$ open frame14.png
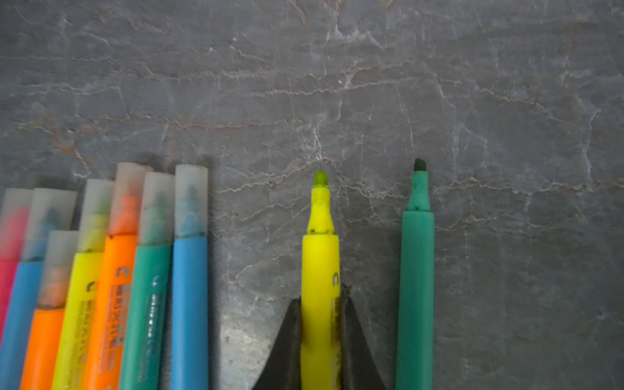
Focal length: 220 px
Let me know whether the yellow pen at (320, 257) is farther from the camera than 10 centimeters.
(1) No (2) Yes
1
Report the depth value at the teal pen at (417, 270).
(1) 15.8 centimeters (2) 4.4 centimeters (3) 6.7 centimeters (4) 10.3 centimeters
4
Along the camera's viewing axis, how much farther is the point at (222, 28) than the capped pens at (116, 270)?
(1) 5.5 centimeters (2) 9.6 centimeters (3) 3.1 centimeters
3
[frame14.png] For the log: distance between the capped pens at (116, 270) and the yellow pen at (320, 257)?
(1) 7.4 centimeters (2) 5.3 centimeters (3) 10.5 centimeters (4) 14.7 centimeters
3
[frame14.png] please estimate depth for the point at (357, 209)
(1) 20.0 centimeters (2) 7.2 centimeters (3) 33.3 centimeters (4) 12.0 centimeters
4
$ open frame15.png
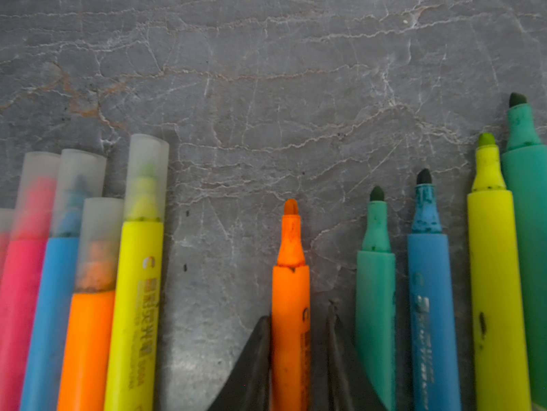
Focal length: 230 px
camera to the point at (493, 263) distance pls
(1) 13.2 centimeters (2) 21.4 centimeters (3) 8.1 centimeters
3
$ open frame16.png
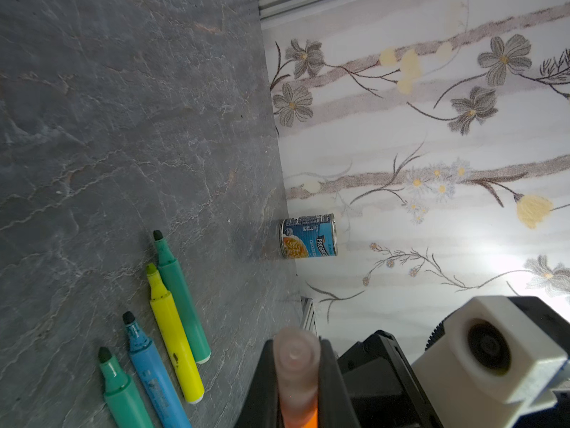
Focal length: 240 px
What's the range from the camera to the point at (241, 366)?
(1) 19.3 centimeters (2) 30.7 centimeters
2
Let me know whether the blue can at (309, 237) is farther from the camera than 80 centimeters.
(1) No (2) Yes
1
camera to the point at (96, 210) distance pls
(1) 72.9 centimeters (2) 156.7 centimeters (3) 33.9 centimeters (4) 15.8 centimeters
4
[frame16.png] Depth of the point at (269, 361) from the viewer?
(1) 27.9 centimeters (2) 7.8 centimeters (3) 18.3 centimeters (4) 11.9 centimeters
2
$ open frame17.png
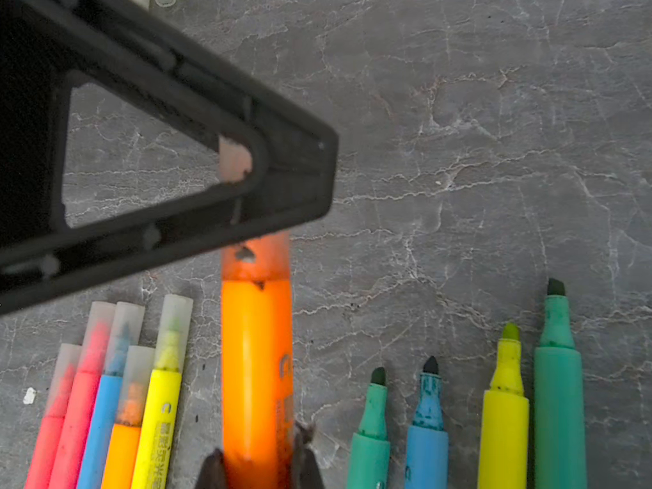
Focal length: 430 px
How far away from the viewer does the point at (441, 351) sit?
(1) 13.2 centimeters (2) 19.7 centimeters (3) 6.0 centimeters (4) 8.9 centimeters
2
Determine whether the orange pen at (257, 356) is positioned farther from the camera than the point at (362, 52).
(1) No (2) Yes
1
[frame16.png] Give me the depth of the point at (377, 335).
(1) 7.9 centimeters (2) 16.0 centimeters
2
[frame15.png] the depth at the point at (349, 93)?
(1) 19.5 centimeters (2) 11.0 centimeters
2
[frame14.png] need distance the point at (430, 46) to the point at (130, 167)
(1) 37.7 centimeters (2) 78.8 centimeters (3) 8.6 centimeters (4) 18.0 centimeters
4
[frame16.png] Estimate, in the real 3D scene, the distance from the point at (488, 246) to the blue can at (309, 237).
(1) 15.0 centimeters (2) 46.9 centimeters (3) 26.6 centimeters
2
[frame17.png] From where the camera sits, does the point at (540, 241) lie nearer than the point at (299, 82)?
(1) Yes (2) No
1
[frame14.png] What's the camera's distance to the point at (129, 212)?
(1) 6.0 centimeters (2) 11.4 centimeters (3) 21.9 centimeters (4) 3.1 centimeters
2
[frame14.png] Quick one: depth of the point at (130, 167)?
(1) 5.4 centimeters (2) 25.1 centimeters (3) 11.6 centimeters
3
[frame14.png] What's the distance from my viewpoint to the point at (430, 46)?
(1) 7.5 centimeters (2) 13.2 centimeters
2
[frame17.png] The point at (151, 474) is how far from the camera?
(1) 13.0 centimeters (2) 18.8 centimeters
2
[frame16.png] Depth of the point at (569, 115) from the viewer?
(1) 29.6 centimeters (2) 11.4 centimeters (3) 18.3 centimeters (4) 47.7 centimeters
4
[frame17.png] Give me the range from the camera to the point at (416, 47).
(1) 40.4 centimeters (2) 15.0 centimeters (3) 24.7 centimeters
3
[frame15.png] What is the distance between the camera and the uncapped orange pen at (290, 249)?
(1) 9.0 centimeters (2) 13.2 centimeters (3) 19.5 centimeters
1
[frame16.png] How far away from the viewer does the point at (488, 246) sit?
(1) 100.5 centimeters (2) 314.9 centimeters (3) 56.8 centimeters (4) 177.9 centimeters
3
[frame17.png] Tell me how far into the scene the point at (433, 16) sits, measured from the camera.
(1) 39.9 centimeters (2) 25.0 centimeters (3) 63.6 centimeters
2
